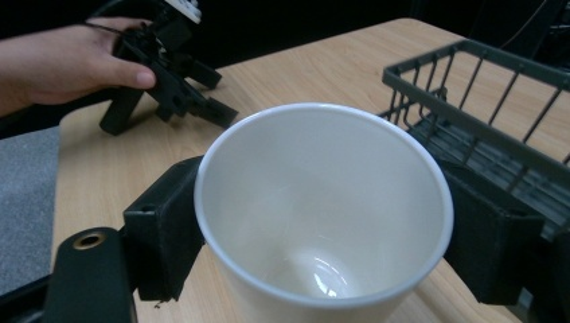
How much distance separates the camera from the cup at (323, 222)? Approximately 5.4 in.
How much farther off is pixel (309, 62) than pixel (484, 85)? Approximately 2.8 in.
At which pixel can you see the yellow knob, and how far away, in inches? I don't see the yellow knob anywhere in the frame.
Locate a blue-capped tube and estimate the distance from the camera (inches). I can't see the blue-capped tube here.
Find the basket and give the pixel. (485, 101)
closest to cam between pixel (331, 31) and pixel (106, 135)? Pixel (106, 135).
